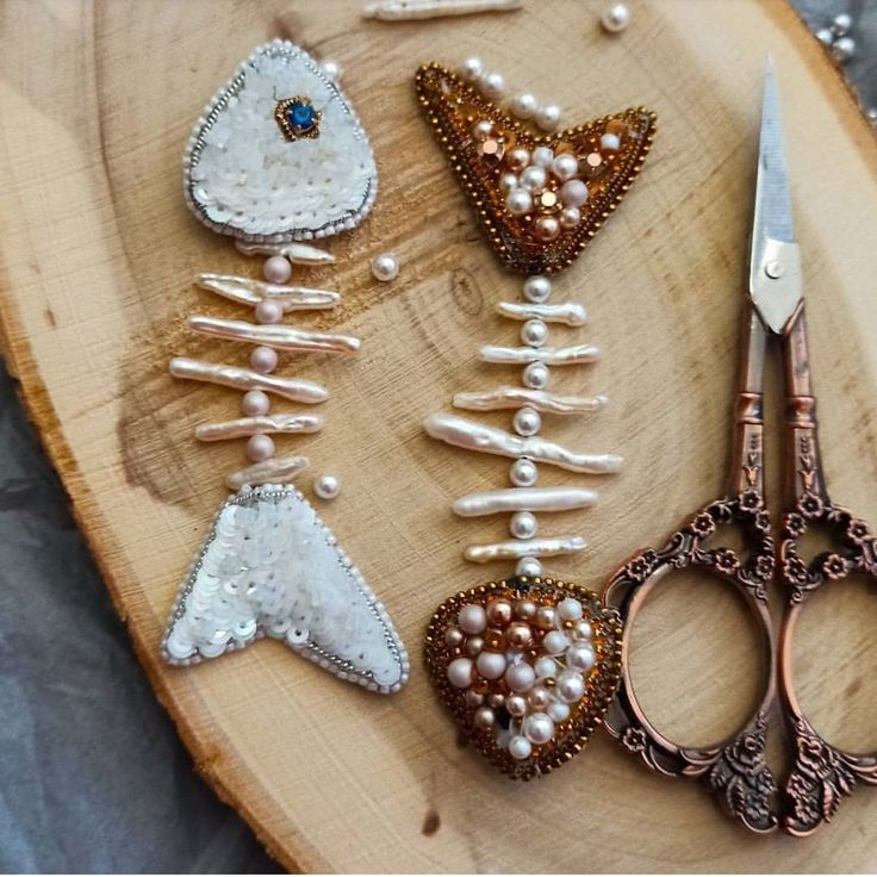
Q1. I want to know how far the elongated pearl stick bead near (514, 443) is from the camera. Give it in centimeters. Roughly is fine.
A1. 19 cm

